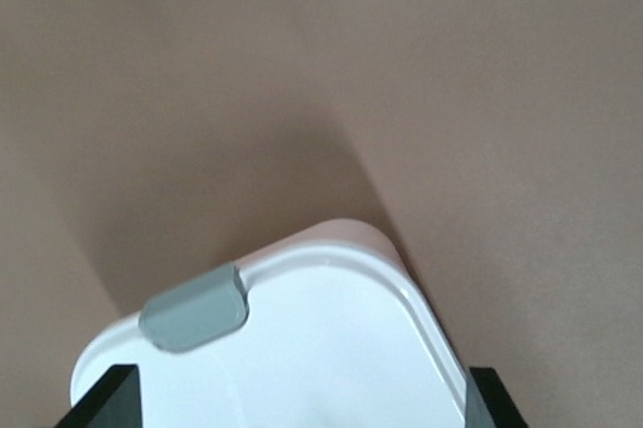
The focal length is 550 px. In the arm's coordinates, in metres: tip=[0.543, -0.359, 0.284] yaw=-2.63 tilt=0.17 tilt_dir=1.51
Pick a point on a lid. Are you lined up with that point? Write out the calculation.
Lid: pixel (320, 413)
Spot straight below the gripper: (342, 243)
Offset right in the image ≈ -0.014 m
Offset up in the image ≈ -0.101 m
Image right, in the arm's axes = (cos(yaw), sin(yaw)) = (cos(-2.63), sin(-2.63)) = (-0.872, -0.490)
Image up, in the arm's axes = (-sin(yaw), cos(yaw)) = (0.490, -0.872)
Move = offset right * image right + offset up * image up = -0.014 * (-0.872, -0.490) + (-0.101) * (0.490, -0.872) = (-0.037, 0.095) m
New position = tip + move = (0.543, -0.359) + (-0.037, 0.095) = (0.506, -0.264) m
Length of the move = sqrt((-0.037)^2 + 0.095^2) = 0.102 m
Lined up (within 0.02 m)? 0.102 >= 0.02, so no
